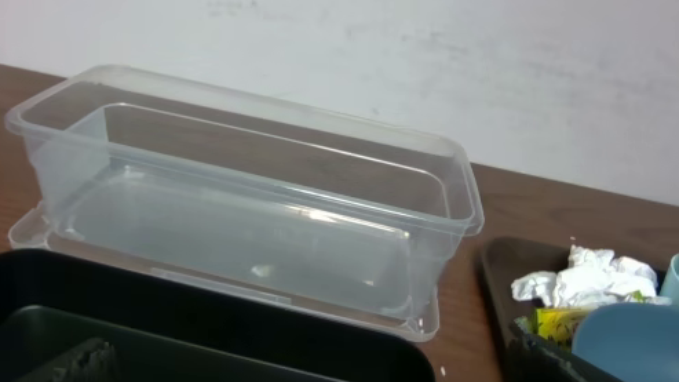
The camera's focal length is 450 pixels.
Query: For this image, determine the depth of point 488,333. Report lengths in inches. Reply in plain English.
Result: Maybe 13.8 in.
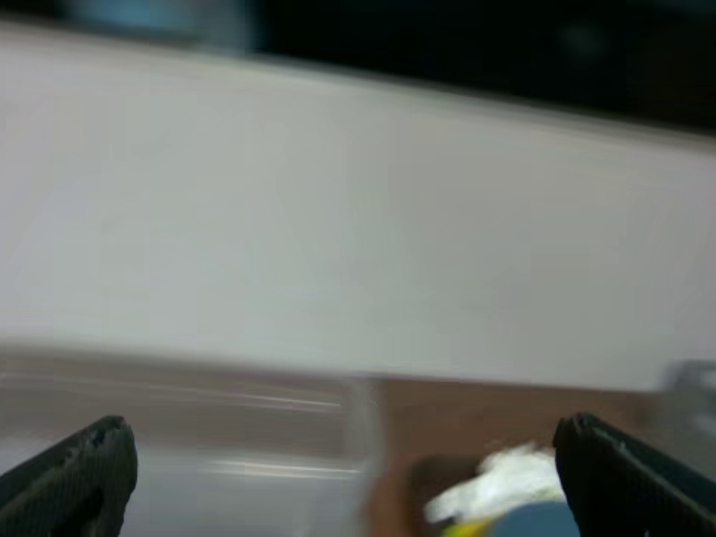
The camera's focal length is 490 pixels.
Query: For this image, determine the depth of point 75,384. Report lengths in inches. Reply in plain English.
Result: Maybe 15.5 in.
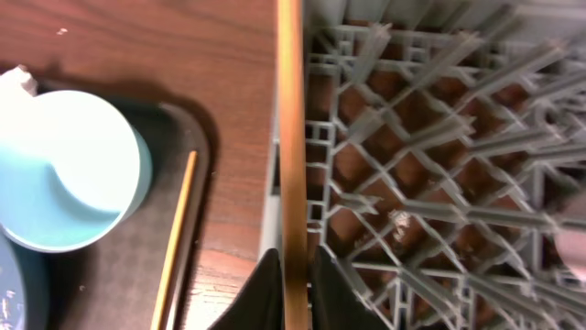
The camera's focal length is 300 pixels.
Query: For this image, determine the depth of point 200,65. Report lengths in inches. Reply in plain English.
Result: Maybe 10.9 in.
